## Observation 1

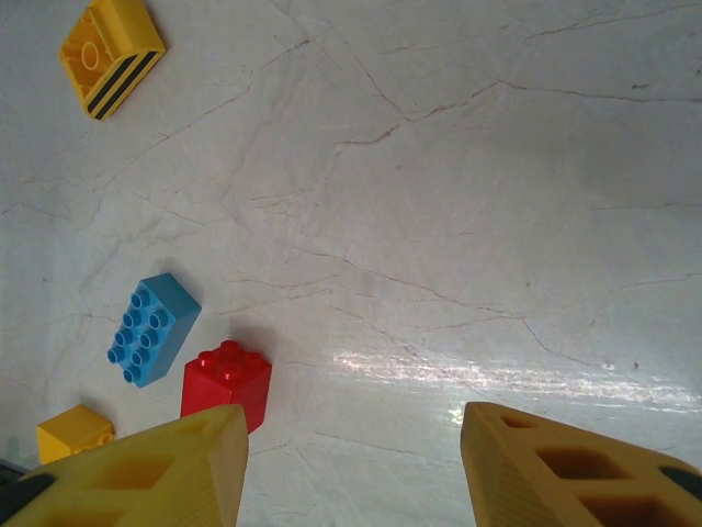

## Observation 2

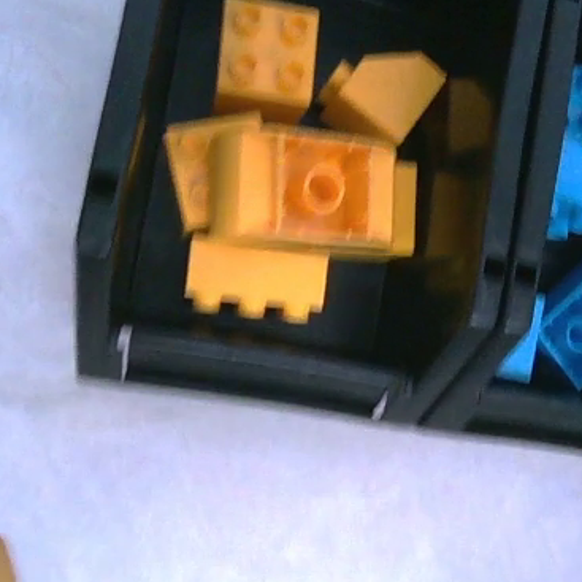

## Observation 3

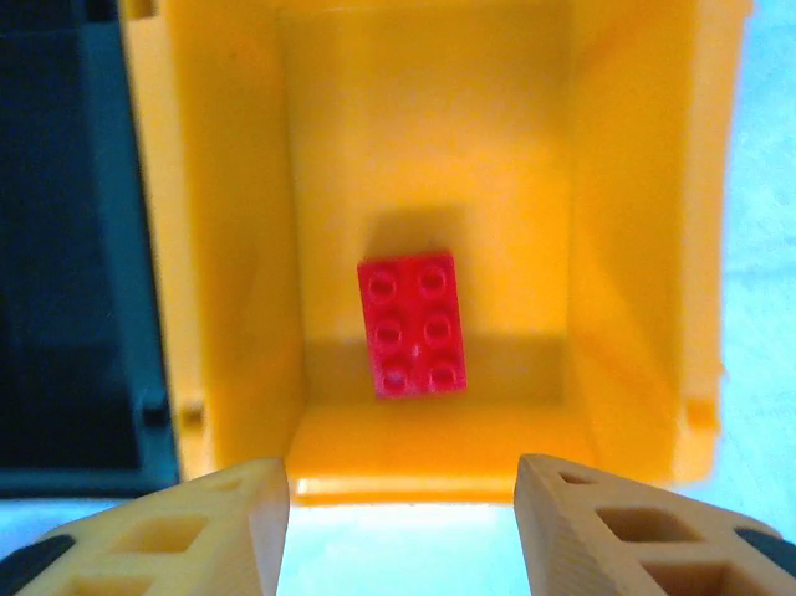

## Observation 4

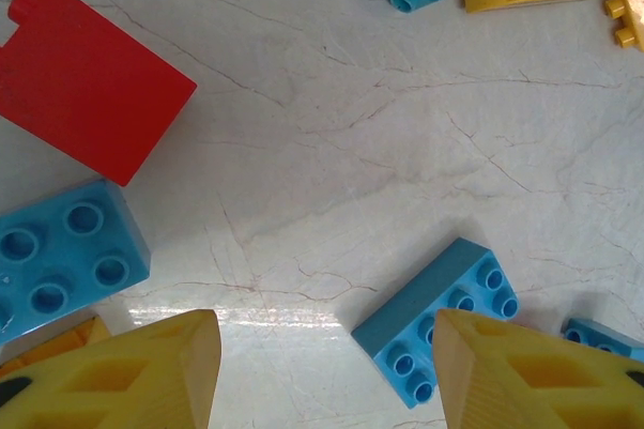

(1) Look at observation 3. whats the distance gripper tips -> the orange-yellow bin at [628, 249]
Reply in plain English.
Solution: I estimate 0.086 m.
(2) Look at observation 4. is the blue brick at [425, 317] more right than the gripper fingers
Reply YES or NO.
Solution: YES
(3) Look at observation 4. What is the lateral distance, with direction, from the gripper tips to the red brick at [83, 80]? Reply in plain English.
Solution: Looks like 0.057 m to the left.
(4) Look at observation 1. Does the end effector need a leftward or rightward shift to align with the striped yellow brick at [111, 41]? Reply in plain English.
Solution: Pretty sure it's left.
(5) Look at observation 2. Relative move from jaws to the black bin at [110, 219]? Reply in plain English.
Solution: 0.051 m to the left, 0.028 m up and 0.089 m forward to get there.
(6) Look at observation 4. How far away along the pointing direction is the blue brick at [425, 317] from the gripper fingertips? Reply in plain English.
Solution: The blue brick at [425, 317] is 0.051 m ahead.
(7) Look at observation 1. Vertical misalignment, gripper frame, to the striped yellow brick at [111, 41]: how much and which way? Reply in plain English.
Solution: Jog 0.078 m up.
